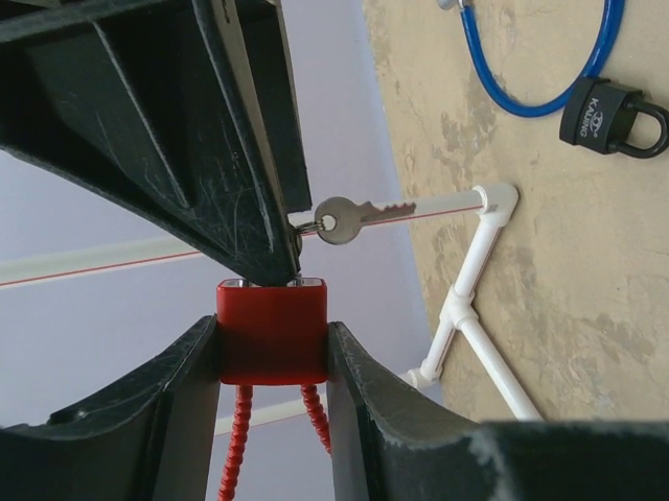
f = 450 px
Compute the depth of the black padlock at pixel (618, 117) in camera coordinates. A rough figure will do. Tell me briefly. Close to 38 cm.
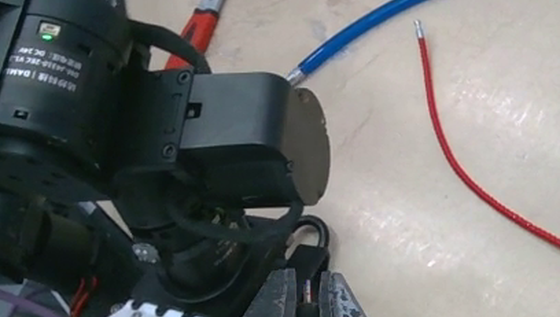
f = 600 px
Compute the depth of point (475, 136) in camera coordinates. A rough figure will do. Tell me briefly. Close to 44 cm.
